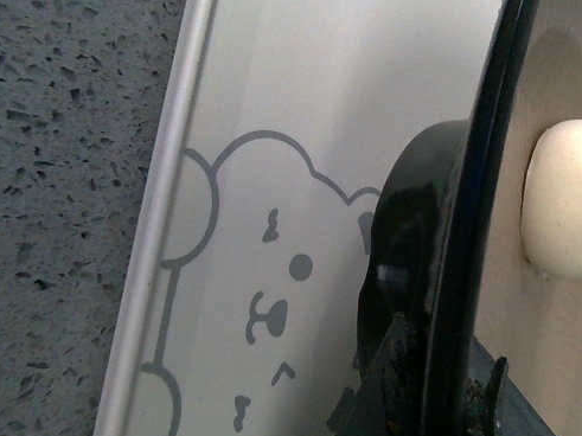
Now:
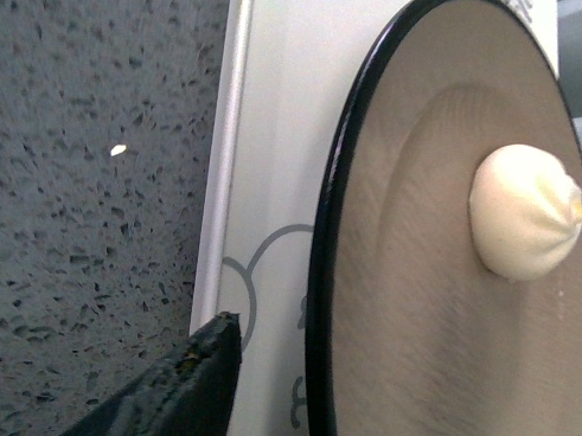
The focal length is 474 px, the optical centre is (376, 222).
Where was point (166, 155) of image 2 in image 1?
[130, 24]
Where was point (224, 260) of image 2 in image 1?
[186, 151]
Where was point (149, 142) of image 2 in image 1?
[112, 5]
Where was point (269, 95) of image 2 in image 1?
out of view
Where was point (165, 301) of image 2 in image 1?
[116, 183]
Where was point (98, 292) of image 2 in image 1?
[39, 157]
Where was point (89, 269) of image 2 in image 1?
[30, 130]
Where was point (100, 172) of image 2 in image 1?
[50, 24]
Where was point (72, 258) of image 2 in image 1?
[10, 114]
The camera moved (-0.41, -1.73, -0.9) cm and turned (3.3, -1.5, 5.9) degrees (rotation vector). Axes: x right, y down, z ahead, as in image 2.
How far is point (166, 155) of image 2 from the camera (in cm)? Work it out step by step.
Same point in image 1: (130, 24)
Lens distortion: small
With the camera's turn undone = (130, 24) rotated by (-3.3, 1.5, -5.9) degrees = (133, 82)
Parallax in y = 82 - 155 = -73 px
Pixels from centre = 82 - 222 = -140 px
Depth = (focal length × move down - pixels from centre × move ahead) / parallax = (474 × (-1.73) - (-140) × (-0.9)) / (-73) = (-820.02 - 126) / (-73) = -946.02 / (-73) = 13.0 cm
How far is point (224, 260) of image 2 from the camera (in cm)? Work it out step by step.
Same point in image 1: (186, 151)
Lens distortion: small
With the camera's turn undone = (186, 151) rotated by (-3.3, 1.5, -5.9) degrees = (197, 198)
Parallax in y = 198 - 260 = -62 px
Pixels from centre = 198 - 222 = -24 px
Depth = (focal length × move down - pixels from centre × move ahead) / parallax = (474 × (-1.73) - (-24) × (-0.9)) / (-62) = (-820.02 - 21.6) / (-62) = -841.62 / (-62) = 13.6 cm
